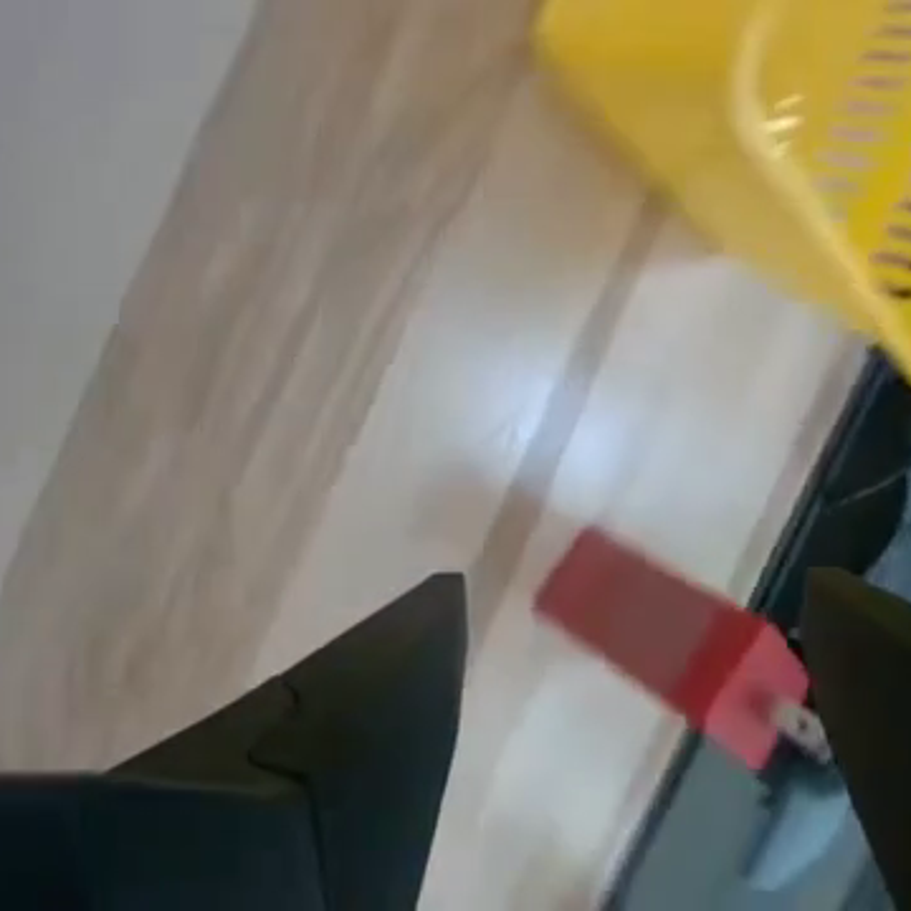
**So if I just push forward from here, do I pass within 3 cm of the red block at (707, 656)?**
no

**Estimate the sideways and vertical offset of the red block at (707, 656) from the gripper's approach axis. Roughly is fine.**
right 0.02 m; down 0.05 m

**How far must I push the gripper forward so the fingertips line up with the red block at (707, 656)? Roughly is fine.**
0.06 m

